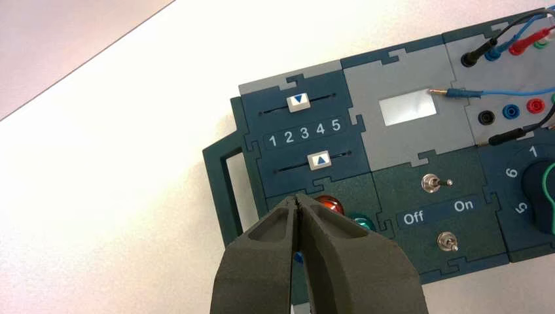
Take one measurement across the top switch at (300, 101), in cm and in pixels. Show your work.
Real size ≈ 1.9 cm
Edges: (288, 105), (309, 99)
Size in pixels = √((309 - 288)² + (105 - 99)²) = 22 px
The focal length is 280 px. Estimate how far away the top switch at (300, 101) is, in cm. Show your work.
Depth = focal length · real size / size in pixels = 280 · 1.9 / 22 = 24.2 cm
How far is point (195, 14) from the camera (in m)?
0.366
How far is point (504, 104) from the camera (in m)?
0.258
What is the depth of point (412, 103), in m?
0.262
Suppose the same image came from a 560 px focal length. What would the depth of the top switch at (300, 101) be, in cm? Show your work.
Depth = focal length · real size / size in pixels = 560 · 1.9 / 22 = 48.4 cm
